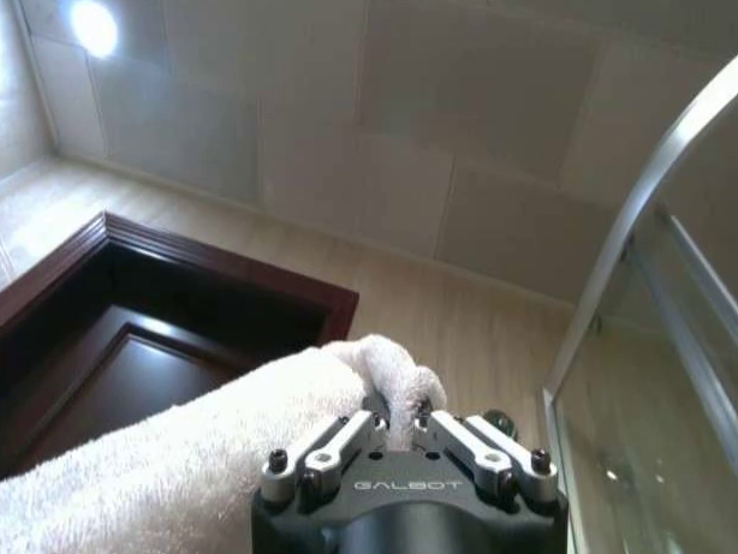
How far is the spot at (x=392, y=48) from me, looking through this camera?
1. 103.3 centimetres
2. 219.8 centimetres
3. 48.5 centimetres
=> 1.
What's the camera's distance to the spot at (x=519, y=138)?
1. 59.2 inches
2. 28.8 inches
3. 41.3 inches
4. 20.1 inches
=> 3.
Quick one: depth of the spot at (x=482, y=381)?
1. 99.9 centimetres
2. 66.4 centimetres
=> 1.
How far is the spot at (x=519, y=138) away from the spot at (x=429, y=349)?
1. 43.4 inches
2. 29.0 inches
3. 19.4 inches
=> 3.
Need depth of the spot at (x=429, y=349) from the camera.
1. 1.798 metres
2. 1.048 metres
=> 2.
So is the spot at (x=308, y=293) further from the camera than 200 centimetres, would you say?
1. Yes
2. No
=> 2.
